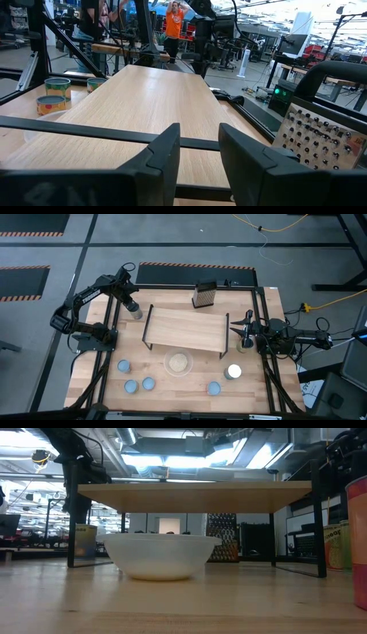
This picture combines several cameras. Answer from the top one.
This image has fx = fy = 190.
Query: gripper pushed 9 centimeters where it points... still short of the shelf board at <132, 108>?
Result: Yes.
Query: Gripper pointing at the shelf board at <132, 108> with under 3 centimeters of offset from its axis?
Result: No.
